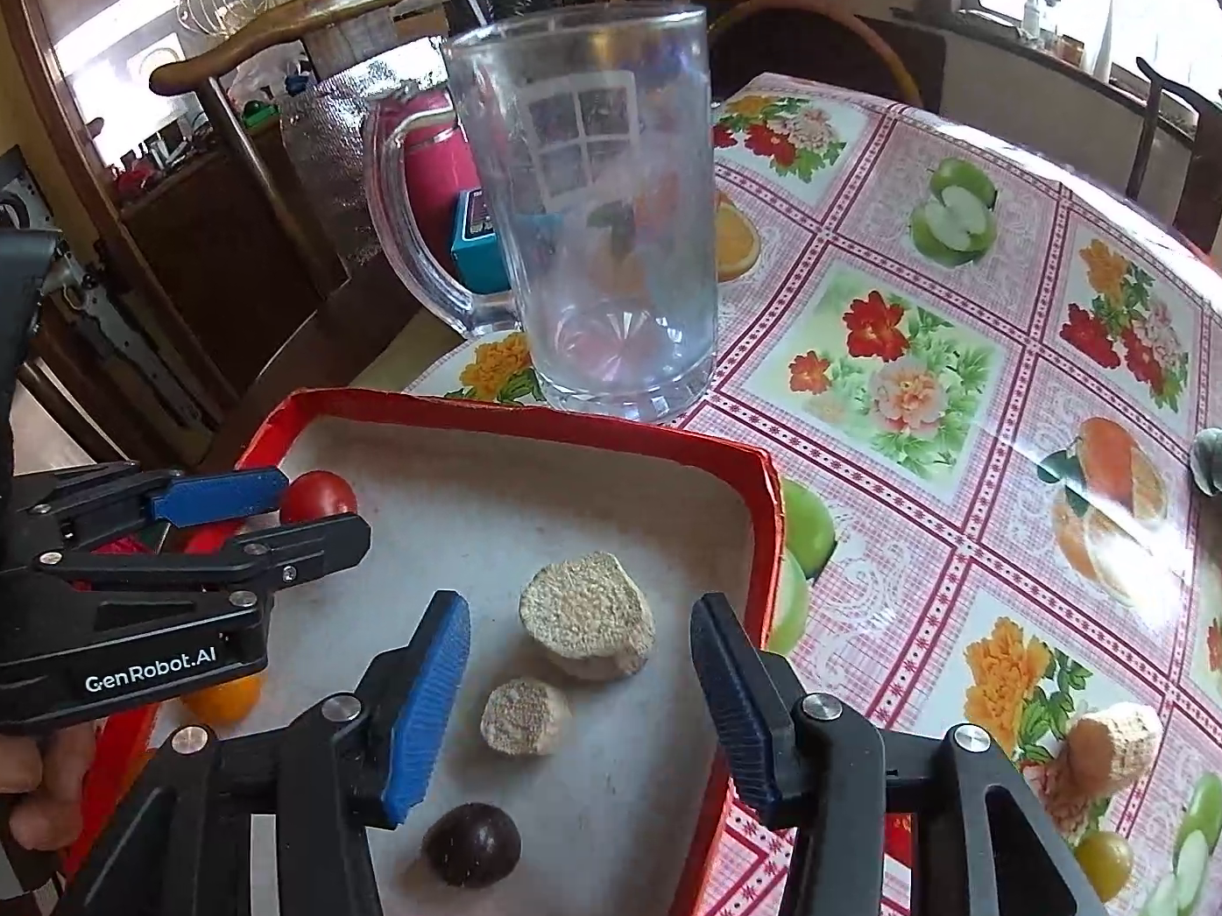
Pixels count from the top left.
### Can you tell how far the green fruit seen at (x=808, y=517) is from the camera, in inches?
6.9

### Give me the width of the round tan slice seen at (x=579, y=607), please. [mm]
30

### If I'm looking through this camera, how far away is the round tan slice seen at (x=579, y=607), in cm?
14.0

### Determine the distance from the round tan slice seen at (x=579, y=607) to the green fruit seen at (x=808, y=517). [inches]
3.5

